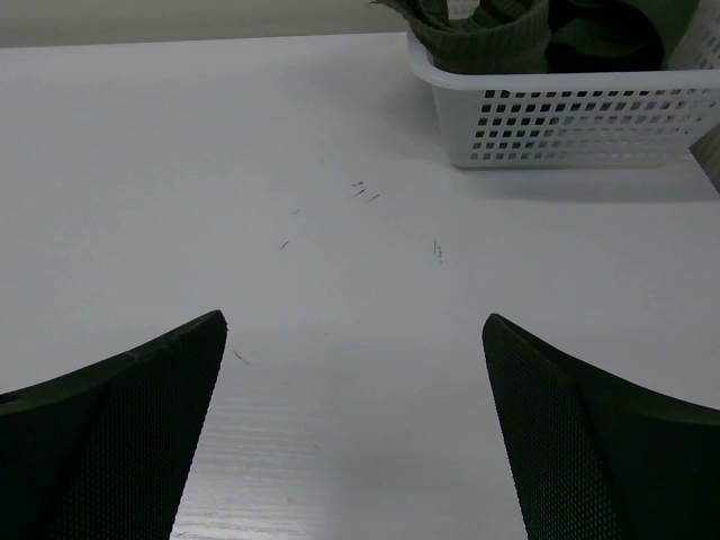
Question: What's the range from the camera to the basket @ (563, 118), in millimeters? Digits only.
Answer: 323

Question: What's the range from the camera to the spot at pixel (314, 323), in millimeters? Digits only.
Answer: 298

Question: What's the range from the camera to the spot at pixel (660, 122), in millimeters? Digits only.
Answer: 323

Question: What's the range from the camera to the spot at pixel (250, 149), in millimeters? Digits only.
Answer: 417

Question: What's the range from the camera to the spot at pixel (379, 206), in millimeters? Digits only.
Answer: 364

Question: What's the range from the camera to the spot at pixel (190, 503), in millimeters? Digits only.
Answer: 233

